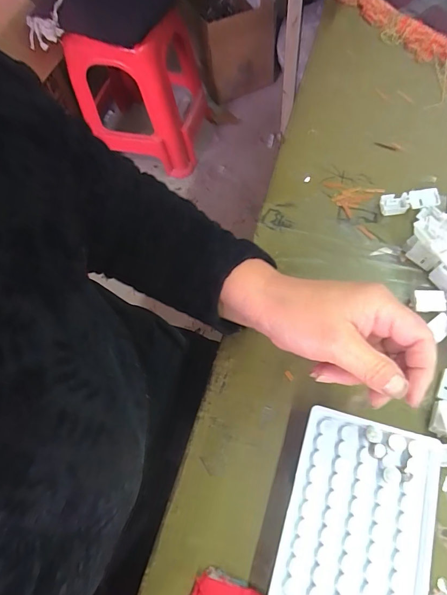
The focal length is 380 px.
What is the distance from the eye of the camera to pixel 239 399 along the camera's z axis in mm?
321

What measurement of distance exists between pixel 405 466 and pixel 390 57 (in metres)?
0.51

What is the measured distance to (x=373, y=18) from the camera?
20.66 inches

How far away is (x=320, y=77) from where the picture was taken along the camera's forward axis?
501 mm

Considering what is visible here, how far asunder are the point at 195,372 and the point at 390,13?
547mm

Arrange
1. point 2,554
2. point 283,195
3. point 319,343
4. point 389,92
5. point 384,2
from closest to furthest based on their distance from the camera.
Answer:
point 2,554
point 319,343
point 283,195
point 389,92
point 384,2

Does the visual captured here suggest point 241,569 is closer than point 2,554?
No

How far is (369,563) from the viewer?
238mm

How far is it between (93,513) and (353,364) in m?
0.17

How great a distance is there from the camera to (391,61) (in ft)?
1.62

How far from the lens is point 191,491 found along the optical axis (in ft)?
0.96

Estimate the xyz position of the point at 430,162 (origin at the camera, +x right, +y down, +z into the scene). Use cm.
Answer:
(23.5, -15.3, 42.3)

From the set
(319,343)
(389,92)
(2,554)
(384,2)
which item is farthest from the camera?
(384,2)

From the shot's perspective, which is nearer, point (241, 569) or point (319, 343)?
point (319, 343)

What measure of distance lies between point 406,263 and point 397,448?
17.9cm

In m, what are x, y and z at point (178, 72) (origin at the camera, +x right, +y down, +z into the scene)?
(-0.153, -0.781, 1.371)

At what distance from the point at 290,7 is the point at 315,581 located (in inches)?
49.34

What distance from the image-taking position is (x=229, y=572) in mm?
263

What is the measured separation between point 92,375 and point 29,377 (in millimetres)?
28

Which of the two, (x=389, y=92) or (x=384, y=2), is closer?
(x=389, y=92)

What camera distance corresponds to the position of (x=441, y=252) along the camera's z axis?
0.32 m

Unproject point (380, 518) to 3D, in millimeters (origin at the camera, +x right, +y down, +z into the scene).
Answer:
(108, 152, 248)

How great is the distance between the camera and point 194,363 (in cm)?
46.0
